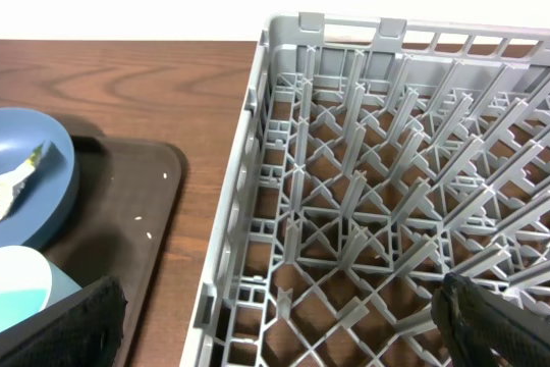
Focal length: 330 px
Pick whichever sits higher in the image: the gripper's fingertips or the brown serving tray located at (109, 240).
The brown serving tray located at (109, 240).
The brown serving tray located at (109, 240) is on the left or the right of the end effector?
Left.
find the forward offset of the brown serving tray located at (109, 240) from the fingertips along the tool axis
About 216 millimetres.
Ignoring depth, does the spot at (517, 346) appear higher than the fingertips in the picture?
No.
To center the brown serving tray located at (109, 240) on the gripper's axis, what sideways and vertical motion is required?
175 millimetres left and 128 millimetres down.
